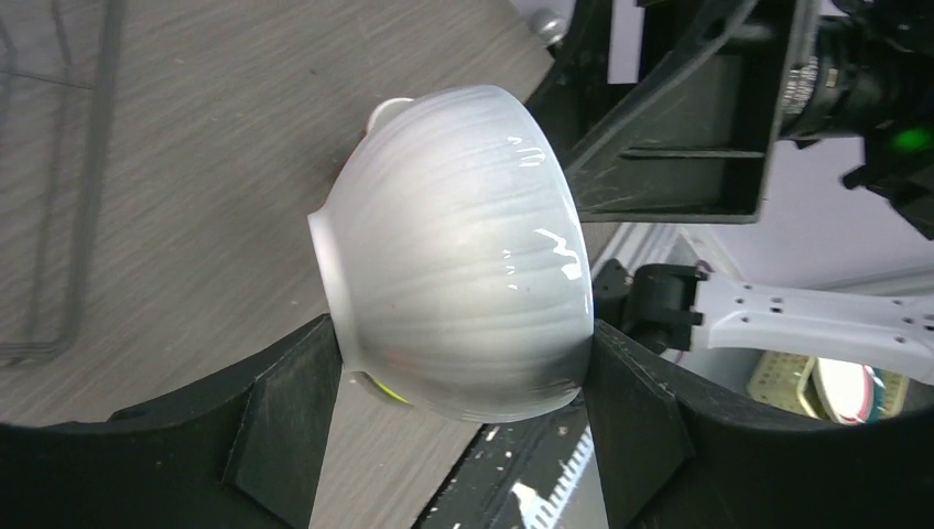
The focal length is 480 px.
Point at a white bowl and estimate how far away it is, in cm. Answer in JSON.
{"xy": [448, 239], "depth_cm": 11.7}
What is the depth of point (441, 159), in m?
0.124
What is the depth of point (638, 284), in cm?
48.8
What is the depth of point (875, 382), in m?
0.776
